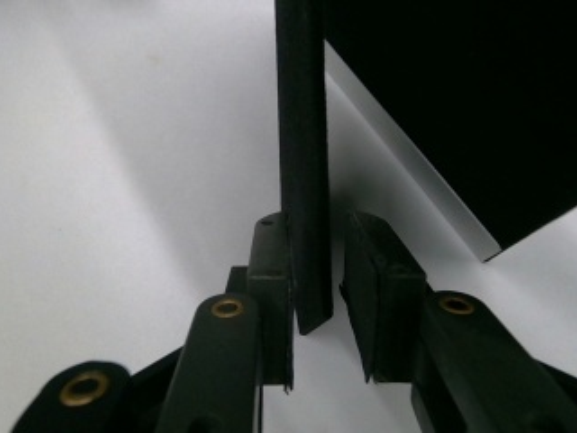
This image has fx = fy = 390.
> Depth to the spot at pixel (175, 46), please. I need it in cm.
20.1
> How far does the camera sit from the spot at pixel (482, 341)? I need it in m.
0.063
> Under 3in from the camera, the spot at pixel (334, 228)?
No
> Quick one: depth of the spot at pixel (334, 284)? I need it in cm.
15.4
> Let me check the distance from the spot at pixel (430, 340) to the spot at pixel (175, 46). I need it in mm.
191
